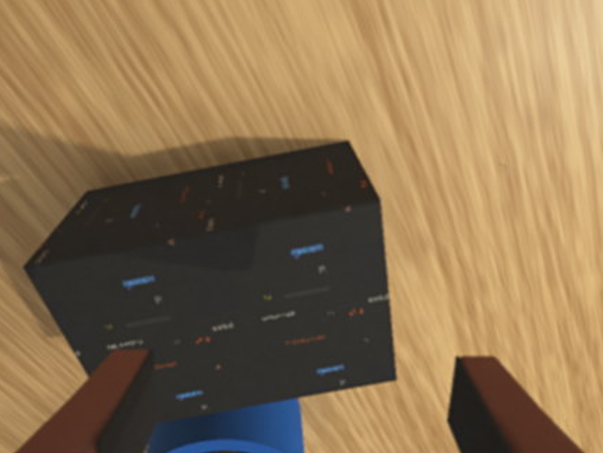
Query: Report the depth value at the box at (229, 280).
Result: 15.3 cm.
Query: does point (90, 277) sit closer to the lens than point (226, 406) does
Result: Yes.
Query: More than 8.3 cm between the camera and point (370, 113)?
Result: Yes.
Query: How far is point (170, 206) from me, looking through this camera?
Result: 16.7 cm.
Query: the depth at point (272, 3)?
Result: 16.7 cm.
